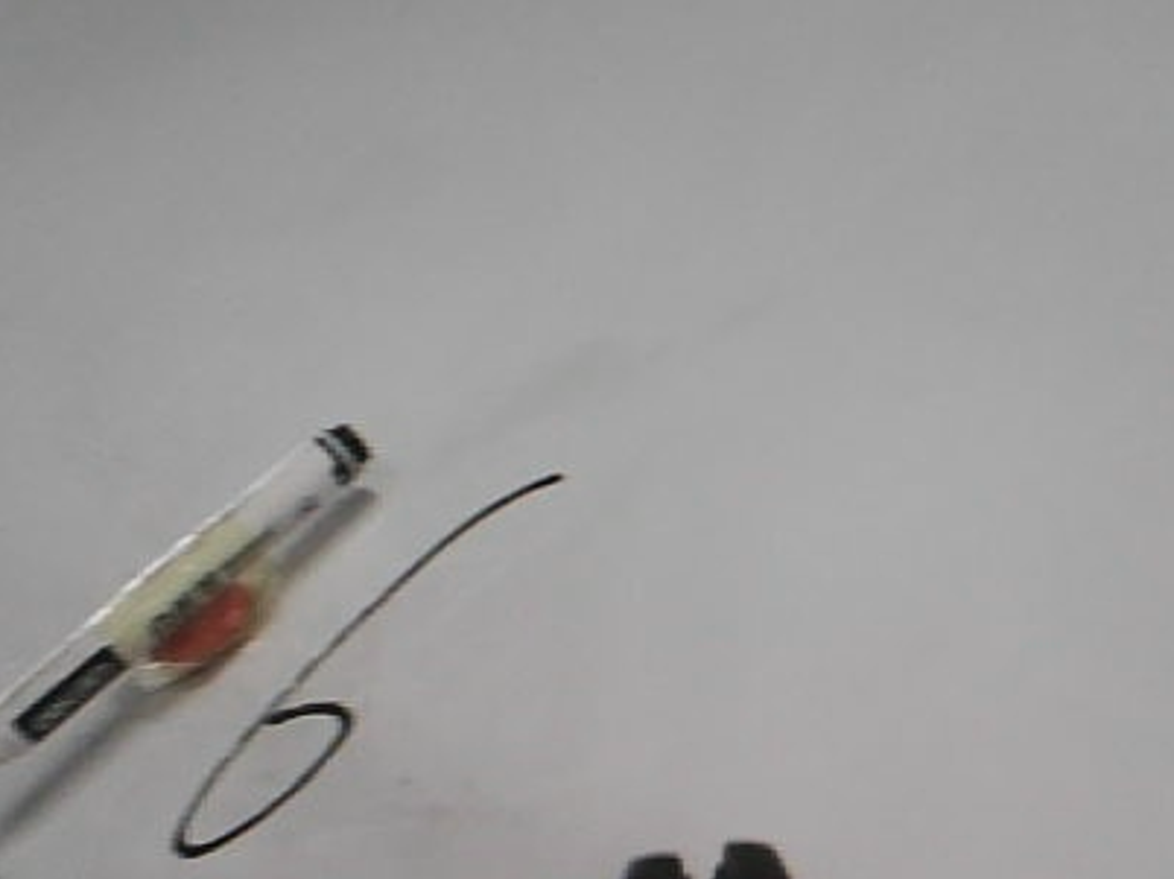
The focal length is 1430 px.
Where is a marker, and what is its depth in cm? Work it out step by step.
Pixel: (182, 614)
Edges: (113, 598), (176, 675)
Size in the image = √((176 - 113)² + (675 - 598)²) = 99 px
Actual size ≈ 2.5 cm
Depth = focal length · actual size / size in the image = 1430 · 2.5 / 99 = 36.1 cm
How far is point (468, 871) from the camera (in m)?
0.31
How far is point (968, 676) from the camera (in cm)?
28.9
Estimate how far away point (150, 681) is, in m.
0.37
